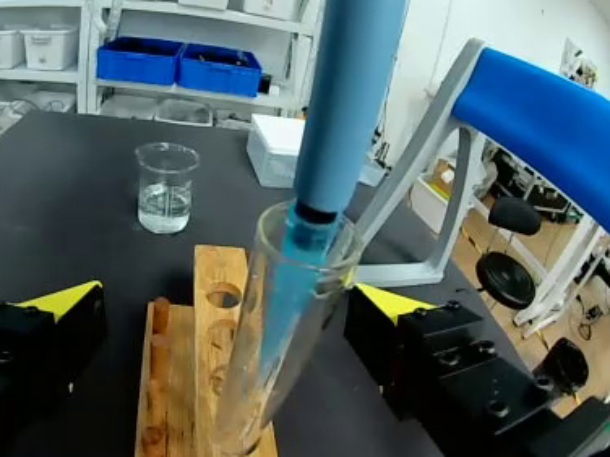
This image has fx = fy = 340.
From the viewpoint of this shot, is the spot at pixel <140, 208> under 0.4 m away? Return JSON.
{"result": true}
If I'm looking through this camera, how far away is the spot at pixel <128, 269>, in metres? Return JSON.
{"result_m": 0.293}
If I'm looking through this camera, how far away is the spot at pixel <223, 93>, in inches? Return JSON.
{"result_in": 61.6}
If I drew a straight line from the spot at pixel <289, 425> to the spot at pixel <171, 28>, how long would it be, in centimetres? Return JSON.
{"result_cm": 222.5}
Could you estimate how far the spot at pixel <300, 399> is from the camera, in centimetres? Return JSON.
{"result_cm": 24.8}
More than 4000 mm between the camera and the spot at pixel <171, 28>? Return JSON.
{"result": false}
